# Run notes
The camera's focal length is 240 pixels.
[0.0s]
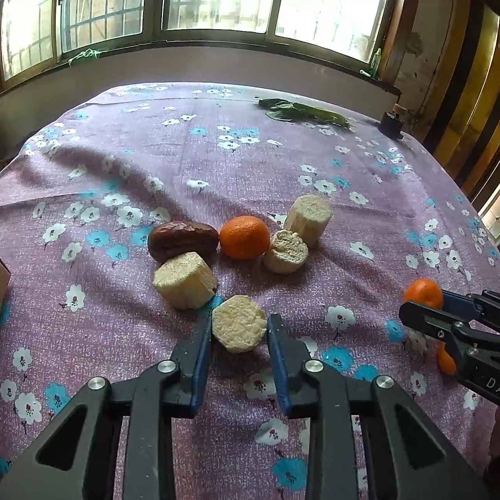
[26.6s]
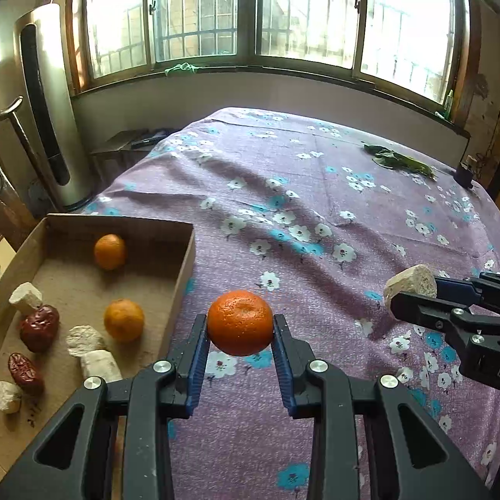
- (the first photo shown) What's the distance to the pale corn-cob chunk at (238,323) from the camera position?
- 4.6 inches
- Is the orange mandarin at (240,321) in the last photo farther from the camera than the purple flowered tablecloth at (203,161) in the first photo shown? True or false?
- false
